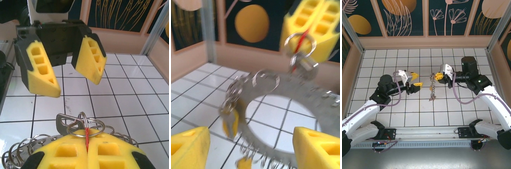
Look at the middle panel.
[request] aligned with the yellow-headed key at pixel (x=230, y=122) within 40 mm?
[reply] no
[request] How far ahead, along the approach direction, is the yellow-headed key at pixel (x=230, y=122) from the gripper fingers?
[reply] The yellow-headed key at pixel (x=230, y=122) is 64 mm ahead.
